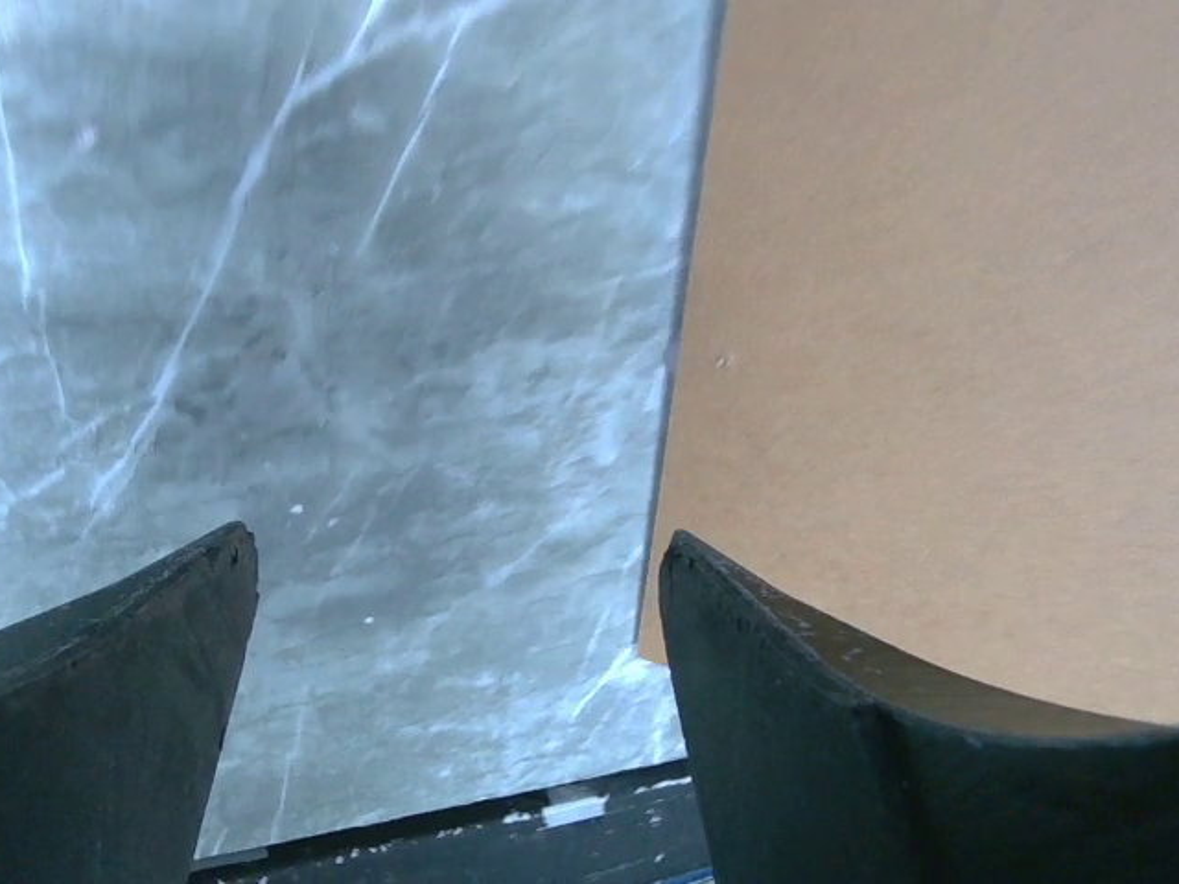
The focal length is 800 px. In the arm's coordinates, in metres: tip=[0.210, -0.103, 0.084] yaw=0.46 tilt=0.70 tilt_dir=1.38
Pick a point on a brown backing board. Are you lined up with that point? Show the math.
Brown backing board: at (971, 433)
Spot straight below the gripper: (343, 430)
Gap right in the image ≈ 0.231 m
Gap up in the image ≈ -0.026 m
Image right, in the arm's axes = (cos(yaw), sin(yaw)) = (cos(0.46), sin(0.46)) = (0.896, 0.444)
Image up, in the arm's axes = (-sin(yaw), cos(yaw)) = (-0.444, 0.896)
Move = gap right * image right + gap up * image up = 0.231 * (0.896, 0.444) + (-0.026) * (-0.444, 0.896) = (0.219, 0.079) m
New position = tip + move = (0.210, -0.103) + (0.219, 0.079) = (0.429, -0.024) m
Distance to move = sqrt(0.219^2 + 0.079^2) = 0.233 m
Lined up (within 0.02 m)? 0.233 >= 0.02, so no
